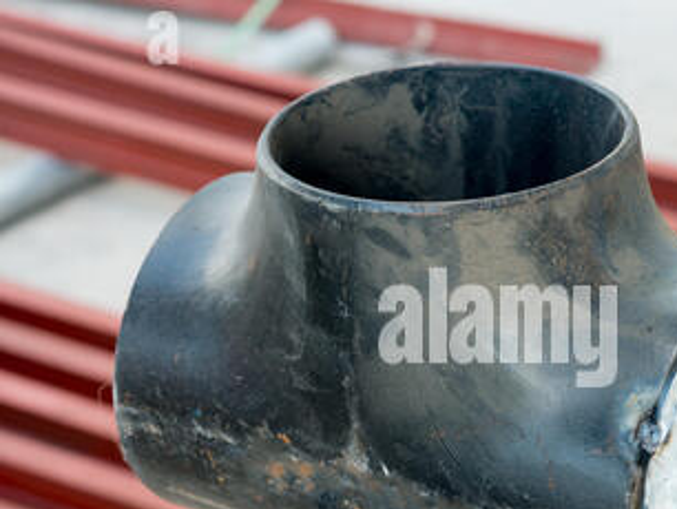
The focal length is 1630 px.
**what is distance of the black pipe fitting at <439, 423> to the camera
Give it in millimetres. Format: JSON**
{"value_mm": 642}

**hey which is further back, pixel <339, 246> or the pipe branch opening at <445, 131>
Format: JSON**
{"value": "pipe branch opening at <445, 131>"}

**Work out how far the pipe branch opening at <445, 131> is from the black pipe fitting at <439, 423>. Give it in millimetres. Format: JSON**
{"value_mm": 171}

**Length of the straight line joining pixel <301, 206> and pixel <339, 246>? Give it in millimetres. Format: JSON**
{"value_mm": 21}

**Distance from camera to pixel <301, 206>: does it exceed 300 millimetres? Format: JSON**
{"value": true}

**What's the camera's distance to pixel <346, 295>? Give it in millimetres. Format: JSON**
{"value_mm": 635}

